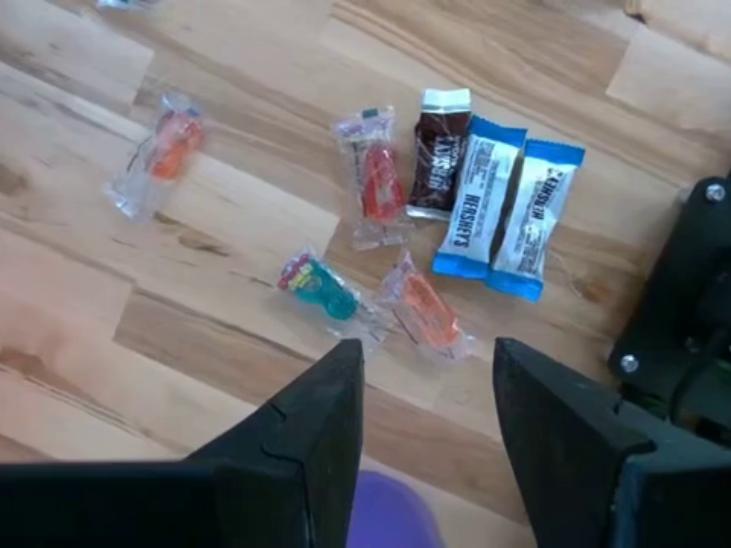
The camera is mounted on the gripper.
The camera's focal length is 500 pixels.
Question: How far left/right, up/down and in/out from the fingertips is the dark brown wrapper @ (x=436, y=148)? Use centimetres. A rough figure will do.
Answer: right 2 cm, up 2 cm, forward 20 cm

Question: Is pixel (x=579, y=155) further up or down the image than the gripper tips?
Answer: up

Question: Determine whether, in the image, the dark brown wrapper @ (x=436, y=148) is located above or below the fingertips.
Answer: above

